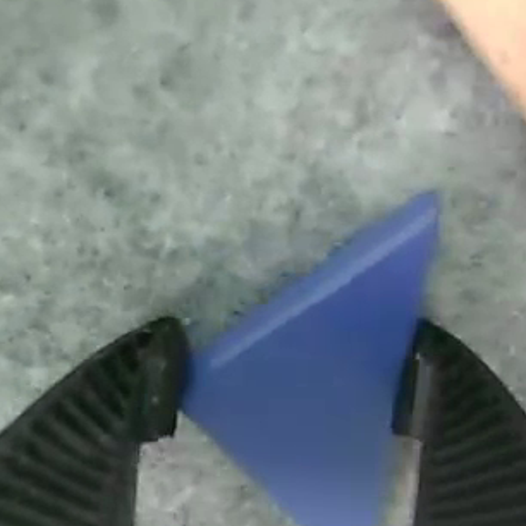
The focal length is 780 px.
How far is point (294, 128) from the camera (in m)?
0.109
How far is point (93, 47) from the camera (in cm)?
10.4
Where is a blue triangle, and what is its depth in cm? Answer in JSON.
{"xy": [293, 392], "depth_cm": 11.5}
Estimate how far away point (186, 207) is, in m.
0.113
